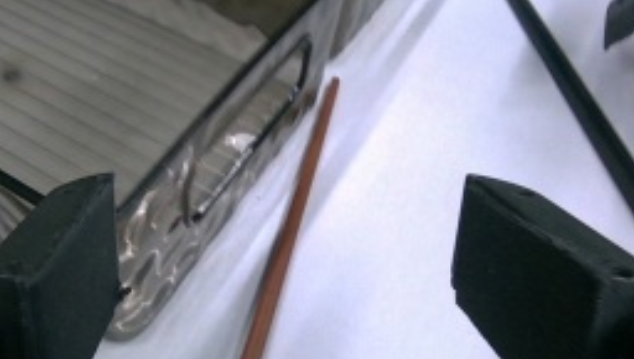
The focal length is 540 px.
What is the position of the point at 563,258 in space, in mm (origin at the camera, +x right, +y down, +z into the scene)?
(32, 10, 76)

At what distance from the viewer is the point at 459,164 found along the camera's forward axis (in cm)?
25.8

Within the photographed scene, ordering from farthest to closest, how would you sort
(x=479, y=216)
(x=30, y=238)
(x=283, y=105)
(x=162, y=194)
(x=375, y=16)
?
(x=375, y=16) → (x=283, y=105) → (x=162, y=194) → (x=479, y=216) → (x=30, y=238)

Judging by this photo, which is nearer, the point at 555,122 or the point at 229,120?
the point at 229,120

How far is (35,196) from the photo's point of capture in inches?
4.61

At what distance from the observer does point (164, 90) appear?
24.9 centimetres

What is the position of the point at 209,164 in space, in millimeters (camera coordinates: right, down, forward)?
(-34, -5, 168)

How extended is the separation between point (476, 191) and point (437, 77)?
0.689 ft

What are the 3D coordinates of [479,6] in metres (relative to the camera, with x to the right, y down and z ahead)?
(0.098, -0.107, 0.345)

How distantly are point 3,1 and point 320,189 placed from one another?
0.20m

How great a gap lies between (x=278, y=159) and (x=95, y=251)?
0.525ft

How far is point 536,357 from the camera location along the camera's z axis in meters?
0.08

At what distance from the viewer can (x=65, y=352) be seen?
0.07 metres

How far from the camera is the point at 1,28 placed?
254 mm

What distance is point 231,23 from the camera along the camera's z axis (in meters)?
0.27

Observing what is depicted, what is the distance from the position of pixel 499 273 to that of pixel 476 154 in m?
0.18

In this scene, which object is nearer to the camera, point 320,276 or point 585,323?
point 585,323

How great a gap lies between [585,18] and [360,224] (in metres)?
0.23

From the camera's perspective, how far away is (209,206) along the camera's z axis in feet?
0.59

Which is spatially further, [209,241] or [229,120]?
[209,241]

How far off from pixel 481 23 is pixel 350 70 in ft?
0.33

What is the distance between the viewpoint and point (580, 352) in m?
0.07

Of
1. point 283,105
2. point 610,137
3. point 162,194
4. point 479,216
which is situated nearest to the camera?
point 479,216
